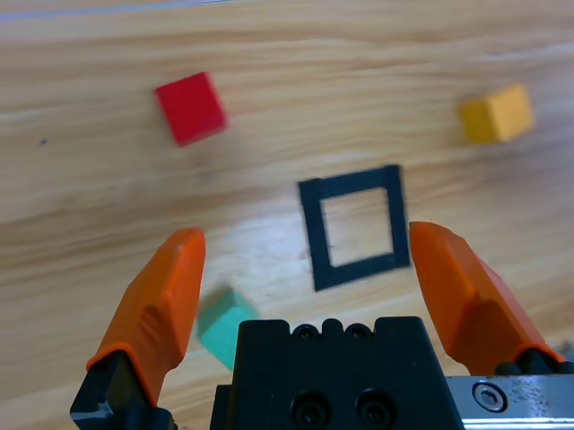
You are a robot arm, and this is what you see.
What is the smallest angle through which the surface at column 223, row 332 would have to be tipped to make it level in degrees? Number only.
3
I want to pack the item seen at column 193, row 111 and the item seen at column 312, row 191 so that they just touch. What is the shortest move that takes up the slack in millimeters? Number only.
83
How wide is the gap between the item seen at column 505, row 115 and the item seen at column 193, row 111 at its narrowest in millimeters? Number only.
221
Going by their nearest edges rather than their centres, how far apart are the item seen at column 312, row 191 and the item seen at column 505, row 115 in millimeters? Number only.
73
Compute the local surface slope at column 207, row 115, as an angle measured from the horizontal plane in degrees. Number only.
0
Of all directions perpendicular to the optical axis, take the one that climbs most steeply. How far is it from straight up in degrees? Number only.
76
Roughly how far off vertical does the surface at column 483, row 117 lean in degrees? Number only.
3
